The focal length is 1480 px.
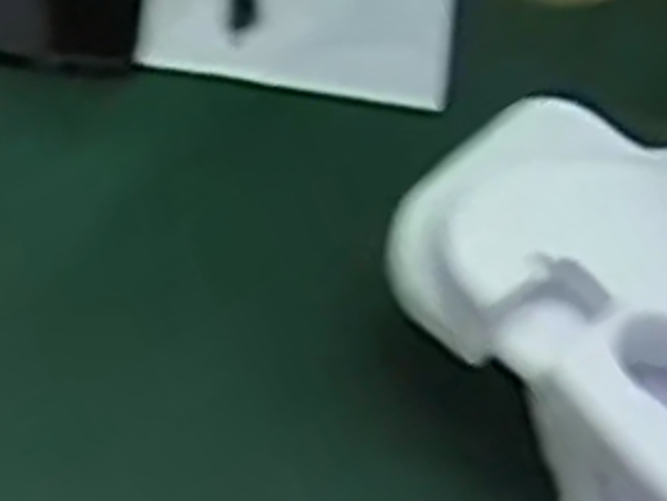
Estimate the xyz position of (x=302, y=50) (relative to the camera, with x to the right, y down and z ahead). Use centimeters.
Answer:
(-1.5, -9.7, 72.3)

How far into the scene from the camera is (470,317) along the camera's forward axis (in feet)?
1.740

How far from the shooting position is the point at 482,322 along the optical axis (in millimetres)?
528

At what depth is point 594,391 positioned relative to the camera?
1.655ft

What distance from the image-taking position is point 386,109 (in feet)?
2.294

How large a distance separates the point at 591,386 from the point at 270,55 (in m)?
0.277

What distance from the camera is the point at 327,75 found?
0.715 m

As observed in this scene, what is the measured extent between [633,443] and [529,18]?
37.3 cm

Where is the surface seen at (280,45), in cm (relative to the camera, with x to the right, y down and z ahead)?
(-2.6, -10.0, 72.2)

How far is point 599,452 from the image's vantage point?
0.508 metres

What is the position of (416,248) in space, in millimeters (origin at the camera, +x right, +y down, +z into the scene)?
(30, -1, 544)

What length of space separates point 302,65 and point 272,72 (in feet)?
0.055

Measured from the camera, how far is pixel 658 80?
792mm

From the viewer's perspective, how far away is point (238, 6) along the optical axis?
28.54 inches

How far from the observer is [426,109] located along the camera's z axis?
692 mm
